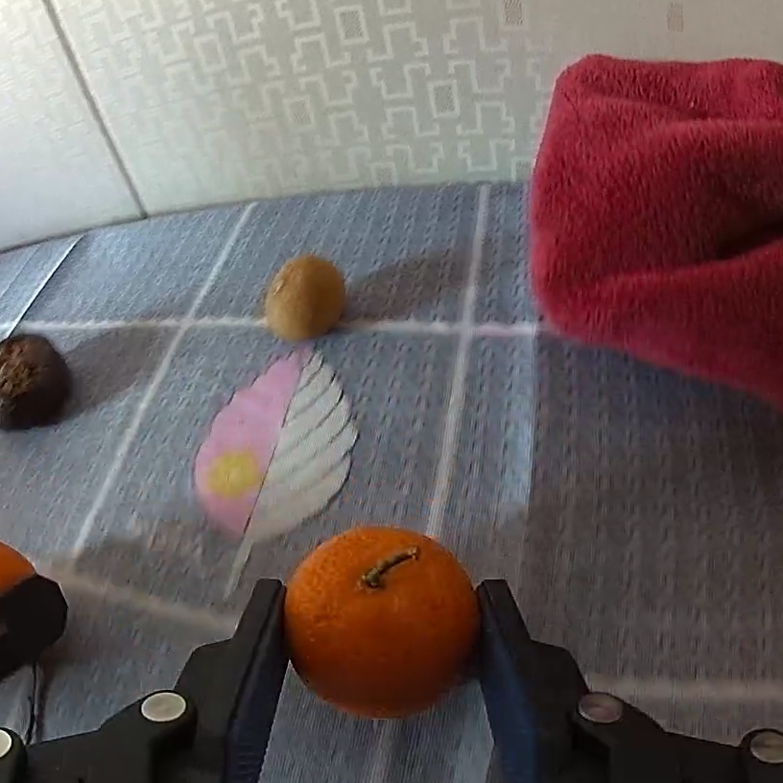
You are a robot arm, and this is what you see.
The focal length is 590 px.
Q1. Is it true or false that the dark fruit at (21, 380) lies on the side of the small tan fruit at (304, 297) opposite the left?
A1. False.

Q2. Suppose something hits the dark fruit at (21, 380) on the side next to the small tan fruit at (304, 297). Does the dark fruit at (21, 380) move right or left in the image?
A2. Left.

